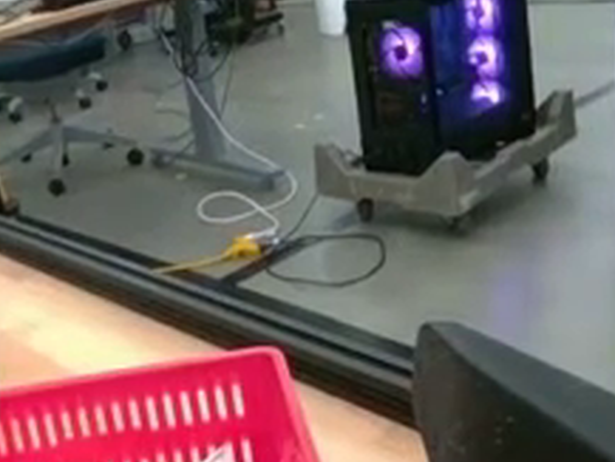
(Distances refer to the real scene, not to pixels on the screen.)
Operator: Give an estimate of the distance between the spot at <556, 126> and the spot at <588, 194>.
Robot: 28.7cm
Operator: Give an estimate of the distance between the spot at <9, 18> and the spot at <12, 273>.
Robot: 190.5cm
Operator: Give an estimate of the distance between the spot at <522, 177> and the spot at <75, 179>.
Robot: 156.4cm
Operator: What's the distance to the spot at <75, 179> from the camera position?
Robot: 337.5cm
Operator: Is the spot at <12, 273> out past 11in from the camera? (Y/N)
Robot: Y
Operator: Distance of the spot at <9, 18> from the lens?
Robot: 235.1cm
